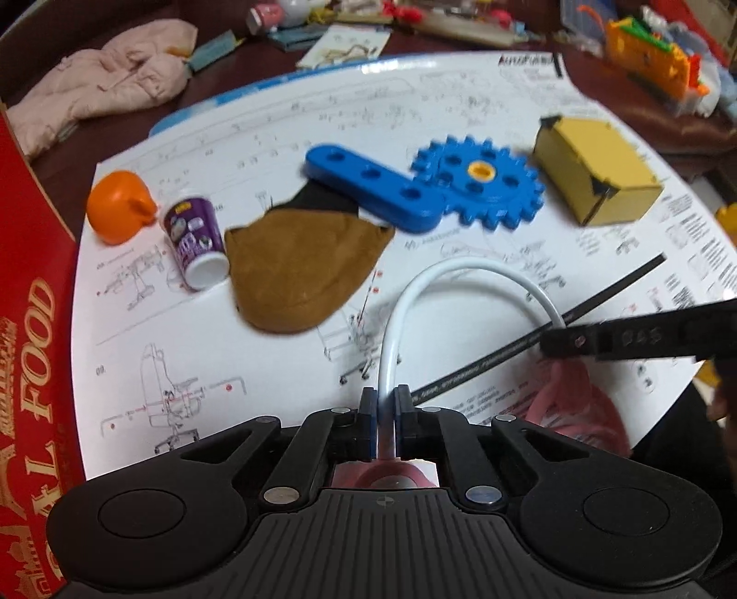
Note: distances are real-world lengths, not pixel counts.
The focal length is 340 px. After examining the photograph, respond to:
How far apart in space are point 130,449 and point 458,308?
9.86 inches

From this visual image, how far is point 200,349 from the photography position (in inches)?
8.26

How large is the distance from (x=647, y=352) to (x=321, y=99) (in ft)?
1.37

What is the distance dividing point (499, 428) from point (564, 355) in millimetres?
115

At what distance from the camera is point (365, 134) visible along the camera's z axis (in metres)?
0.32

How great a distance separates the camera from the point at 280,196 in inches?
10.87

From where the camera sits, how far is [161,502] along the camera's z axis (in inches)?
2.00

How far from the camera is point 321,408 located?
19.8 cm

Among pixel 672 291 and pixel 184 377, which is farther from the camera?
pixel 672 291

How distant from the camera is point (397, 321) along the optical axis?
157 millimetres

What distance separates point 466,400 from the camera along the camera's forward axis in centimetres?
20.4

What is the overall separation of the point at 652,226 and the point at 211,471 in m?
0.44

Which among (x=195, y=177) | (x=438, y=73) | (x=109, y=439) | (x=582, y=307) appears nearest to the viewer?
(x=109, y=439)

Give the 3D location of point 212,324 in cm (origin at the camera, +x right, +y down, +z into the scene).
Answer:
(-11.8, 0.8, 21.9)

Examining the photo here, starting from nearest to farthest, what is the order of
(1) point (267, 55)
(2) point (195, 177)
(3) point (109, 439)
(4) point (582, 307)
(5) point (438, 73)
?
1. (3) point (109, 439)
2. (4) point (582, 307)
3. (2) point (195, 177)
4. (5) point (438, 73)
5. (1) point (267, 55)

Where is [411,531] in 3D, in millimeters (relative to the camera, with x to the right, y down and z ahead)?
(5, 38, 51)

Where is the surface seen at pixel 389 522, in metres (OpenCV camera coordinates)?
(0.001, 0.038, 0.054)

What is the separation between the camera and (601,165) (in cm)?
24.3

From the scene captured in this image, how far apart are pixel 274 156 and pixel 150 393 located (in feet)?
0.80

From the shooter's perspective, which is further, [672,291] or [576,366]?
[672,291]

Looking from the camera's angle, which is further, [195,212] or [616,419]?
[195,212]

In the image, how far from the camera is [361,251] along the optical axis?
0.747 ft

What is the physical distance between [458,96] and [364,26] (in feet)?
1.28
